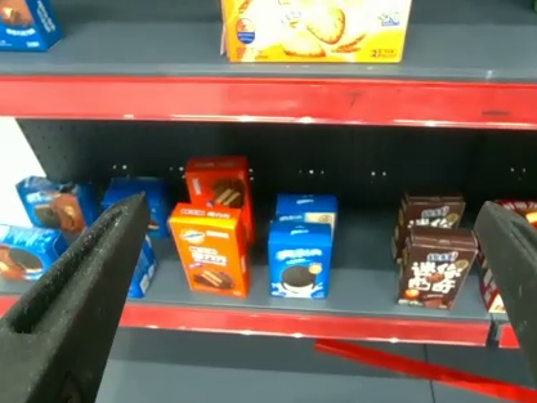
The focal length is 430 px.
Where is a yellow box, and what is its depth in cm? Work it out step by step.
Position in the image: (281, 30)
Endpoints: (223, 30), (406, 30)
Span in pixels = 406 - 223 = 183 px
True span ≈ 16.8 cm
Distance = focal length × true span / span in pixels = 430 × 16.8 / 183 = 39.5 cm
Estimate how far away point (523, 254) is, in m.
0.102
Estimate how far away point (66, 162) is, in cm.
87.5
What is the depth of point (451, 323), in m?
0.690
